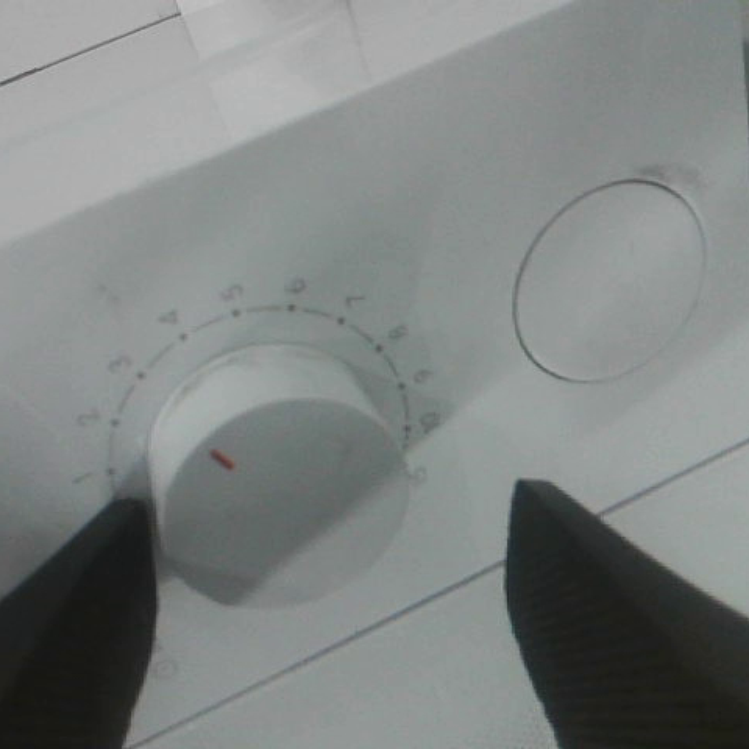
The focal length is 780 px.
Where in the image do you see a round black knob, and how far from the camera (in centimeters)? I can't spot any round black knob.
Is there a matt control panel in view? Yes.
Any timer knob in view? Yes.
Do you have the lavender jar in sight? No.
